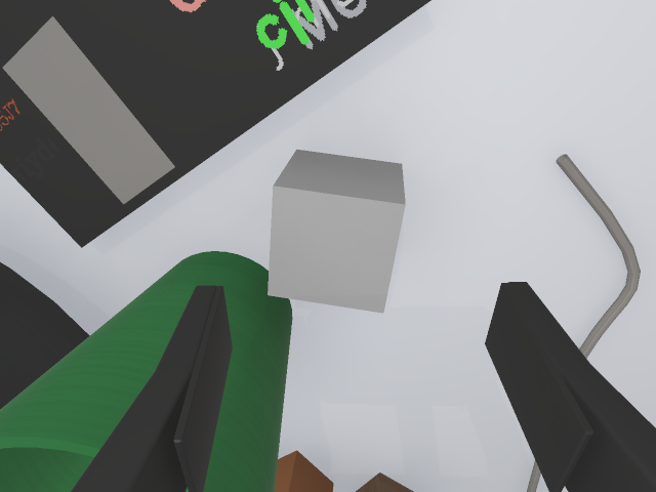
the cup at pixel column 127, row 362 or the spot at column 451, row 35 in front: the cup at pixel column 127, row 362
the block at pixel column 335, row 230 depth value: 12.9 cm
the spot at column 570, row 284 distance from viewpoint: 16.8 cm
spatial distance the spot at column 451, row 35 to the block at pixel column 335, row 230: 6.8 cm
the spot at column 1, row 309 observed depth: 20.3 cm
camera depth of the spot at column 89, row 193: 16.1 cm
